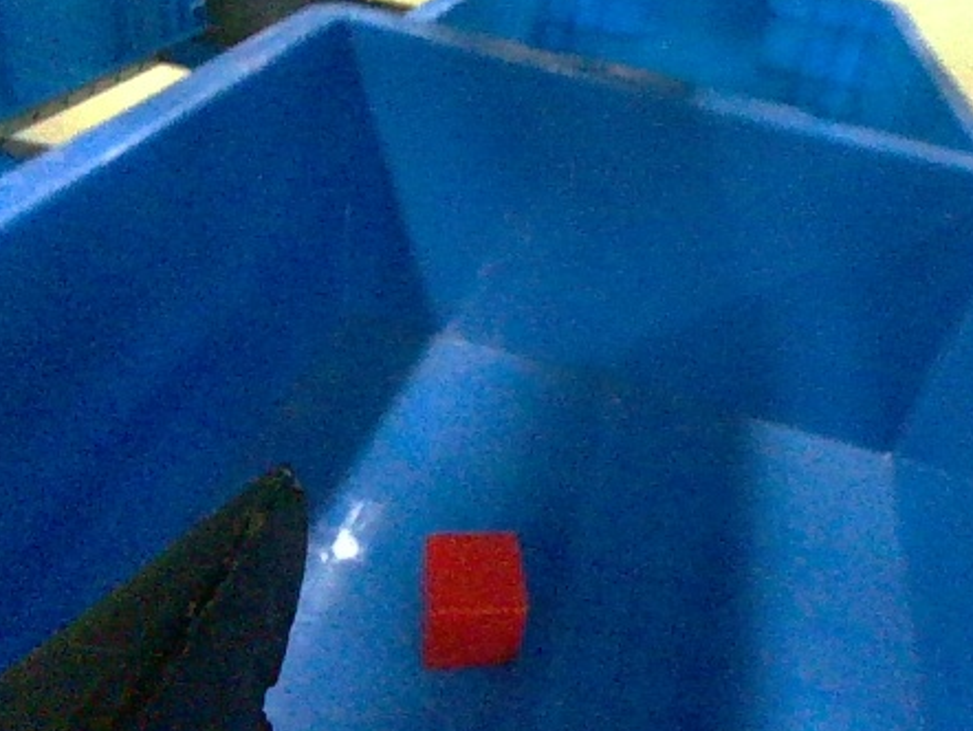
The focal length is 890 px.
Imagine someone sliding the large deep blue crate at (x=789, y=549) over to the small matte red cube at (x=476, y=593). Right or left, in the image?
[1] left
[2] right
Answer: 1
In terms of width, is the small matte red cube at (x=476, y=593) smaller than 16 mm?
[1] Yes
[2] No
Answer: 2
